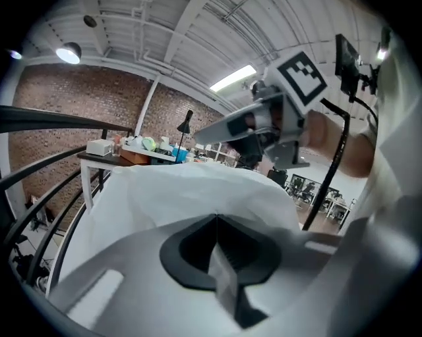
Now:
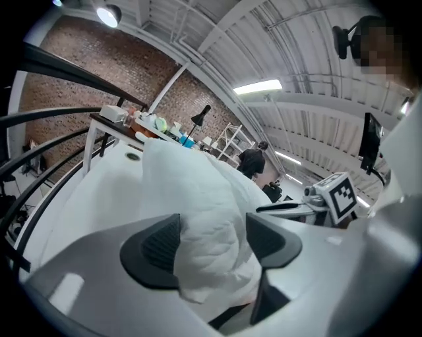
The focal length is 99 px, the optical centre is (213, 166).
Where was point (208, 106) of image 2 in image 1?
[190, 112]
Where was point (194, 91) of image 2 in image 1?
[173, 101]
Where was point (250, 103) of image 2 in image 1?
[230, 96]
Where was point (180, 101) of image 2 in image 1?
[162, 115]
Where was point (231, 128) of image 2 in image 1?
hidden
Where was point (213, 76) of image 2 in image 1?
[186, 81]
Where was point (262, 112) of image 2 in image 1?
[244, 101]
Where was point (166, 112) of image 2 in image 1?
[152, 130]
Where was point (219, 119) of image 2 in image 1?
[205, 121]
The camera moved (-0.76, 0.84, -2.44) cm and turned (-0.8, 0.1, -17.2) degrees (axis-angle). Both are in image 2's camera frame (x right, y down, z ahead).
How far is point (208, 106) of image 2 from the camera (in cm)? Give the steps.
Same point in image 1: (190, 112)
Lens distortion: too large to triangulate
Estimated depth ≈ 73.1 cm
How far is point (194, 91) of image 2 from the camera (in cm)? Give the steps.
Same point in image 1: (173, 101)
Lens distortion: too large to triangulate
Estimated depth ≈ 236.9 cm
